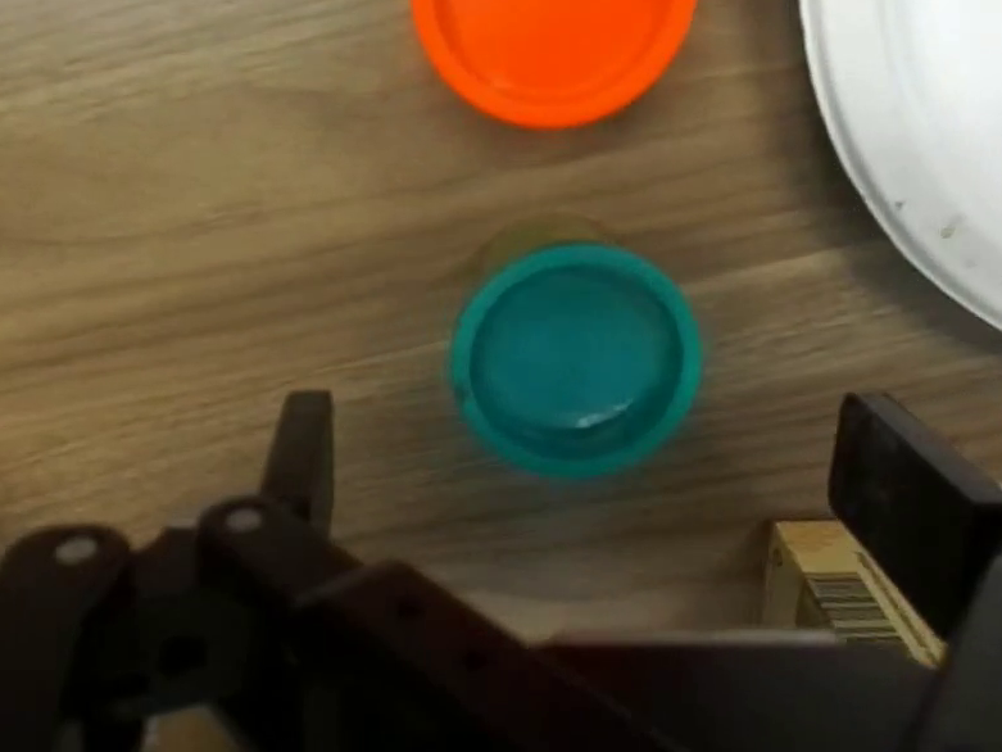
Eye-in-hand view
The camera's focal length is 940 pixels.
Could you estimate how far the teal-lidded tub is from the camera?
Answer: About 21.8 cm
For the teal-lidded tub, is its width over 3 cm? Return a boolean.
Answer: True
